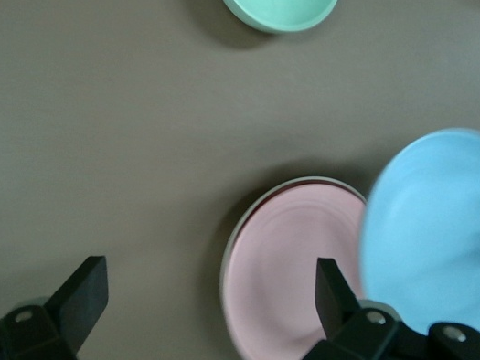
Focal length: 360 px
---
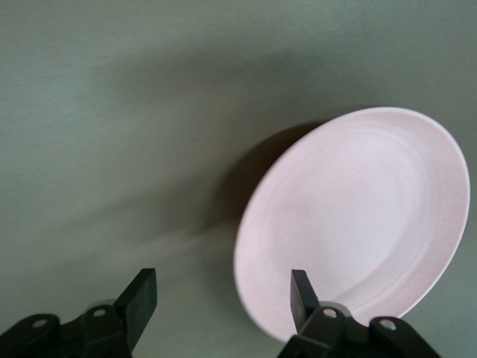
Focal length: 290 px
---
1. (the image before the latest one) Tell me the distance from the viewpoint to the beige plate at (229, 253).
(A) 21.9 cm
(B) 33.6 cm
(B) 33.6 cm
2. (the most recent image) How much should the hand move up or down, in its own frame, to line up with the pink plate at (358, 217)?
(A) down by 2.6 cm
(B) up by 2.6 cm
(B) up by 2.6 cm
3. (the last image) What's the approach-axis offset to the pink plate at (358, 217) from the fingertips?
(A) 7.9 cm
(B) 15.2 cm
(A) 7.9 cm
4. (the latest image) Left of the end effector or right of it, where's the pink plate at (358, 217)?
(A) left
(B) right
(B) right
